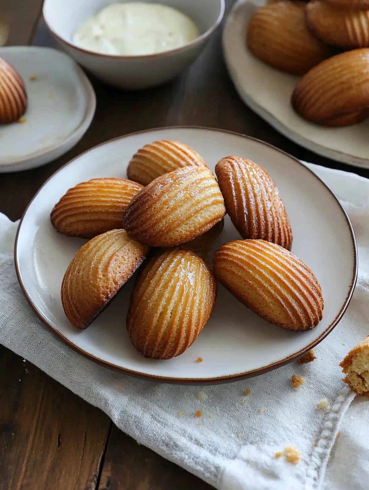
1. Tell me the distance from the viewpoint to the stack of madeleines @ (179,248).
approximately 51.2 centimeters
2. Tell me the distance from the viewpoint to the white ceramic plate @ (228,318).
approximately 50.6 centimeters
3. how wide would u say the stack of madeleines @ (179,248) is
approximately 16.8 centimeters
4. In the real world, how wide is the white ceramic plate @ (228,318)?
approximately 23.1 centimeters
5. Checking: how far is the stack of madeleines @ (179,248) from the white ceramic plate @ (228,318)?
approximately 5.6 centimeters
